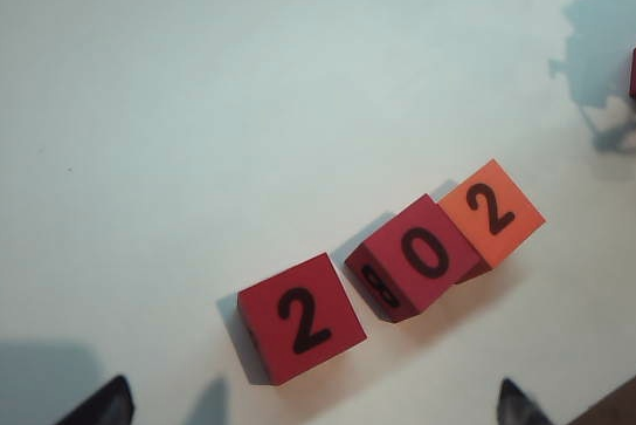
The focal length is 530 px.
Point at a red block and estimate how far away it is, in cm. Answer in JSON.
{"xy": [298, 315], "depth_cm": 27.1}
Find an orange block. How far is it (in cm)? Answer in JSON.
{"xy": [488, 207], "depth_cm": 31.3}
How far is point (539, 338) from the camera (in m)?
0.352
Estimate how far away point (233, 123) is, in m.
0.354
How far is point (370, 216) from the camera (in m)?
0.355
